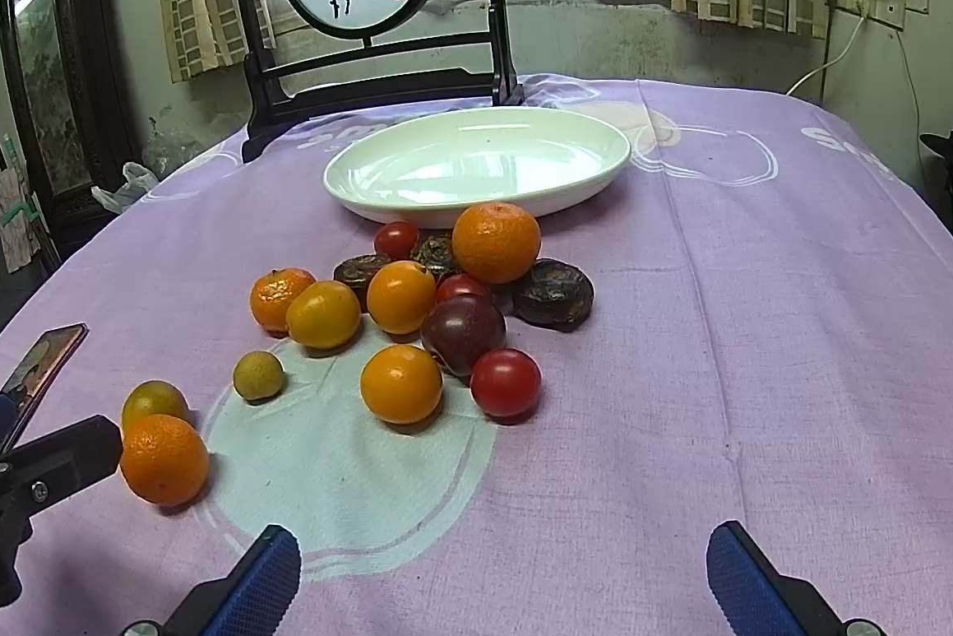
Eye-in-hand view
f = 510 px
* **distance the red tomato @ (x=505, y=376) to the black framed ornament stand @ (x=277, y=112):** 62.7 cm
* **foreground pick, the white plate vs the black framed ornament stand:** the white plate
* **width of the red tomato @ (x=505, y=376):** 3.0 cm
